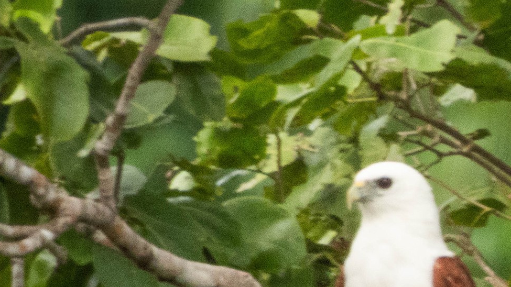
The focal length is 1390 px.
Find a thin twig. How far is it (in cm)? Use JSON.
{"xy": [483, 161], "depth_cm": 160.6}
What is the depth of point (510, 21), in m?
1.498
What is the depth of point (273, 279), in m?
1.464
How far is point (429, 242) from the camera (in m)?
1.537
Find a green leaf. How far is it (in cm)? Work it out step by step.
Position in the image: (53, 84)
Edges: (25, 19), (73, 135)
Size in pixels = sqrt((73 - 25)^2 + (135 - 19)^2) = 126 px
Real size ≈ 10.9 cm
Distance from the camera = focal length * real size / size in pixels = 1390 * 10.9 / 126 = 120.2 cm
